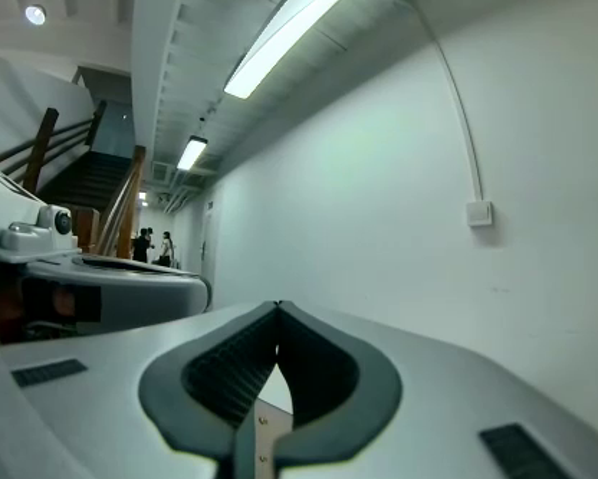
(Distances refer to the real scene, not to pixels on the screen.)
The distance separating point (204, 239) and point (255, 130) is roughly 228 cm.
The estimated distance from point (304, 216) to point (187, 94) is 165 cm.
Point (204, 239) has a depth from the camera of 372 cm.
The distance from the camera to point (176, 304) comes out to 10 cm.
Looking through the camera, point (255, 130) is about 226 cm away.
